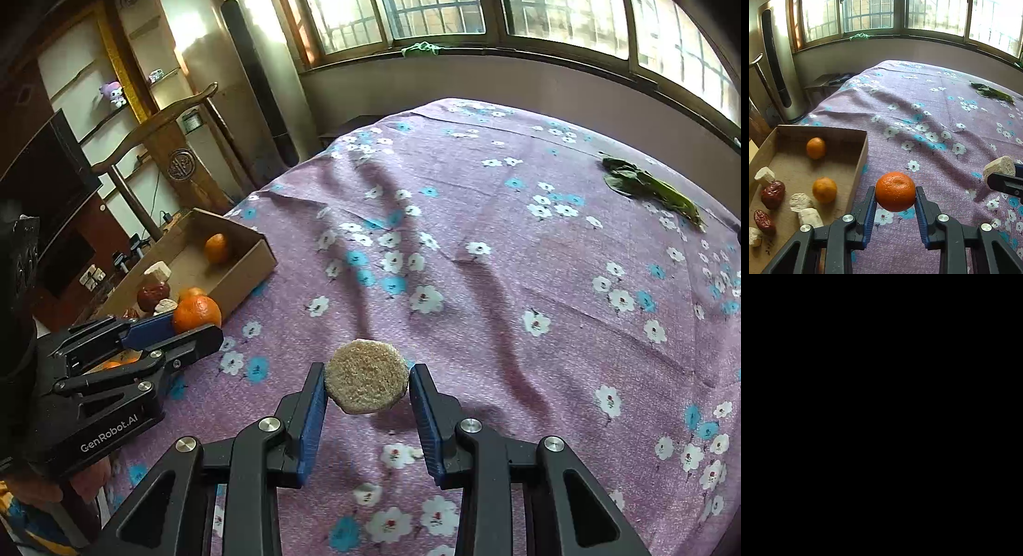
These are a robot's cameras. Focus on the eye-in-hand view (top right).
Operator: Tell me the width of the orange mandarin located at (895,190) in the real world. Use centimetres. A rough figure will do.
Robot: Maybe 3 centimetres.
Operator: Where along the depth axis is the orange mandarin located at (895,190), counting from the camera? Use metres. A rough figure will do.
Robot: I'd estimate 0.10 metres.
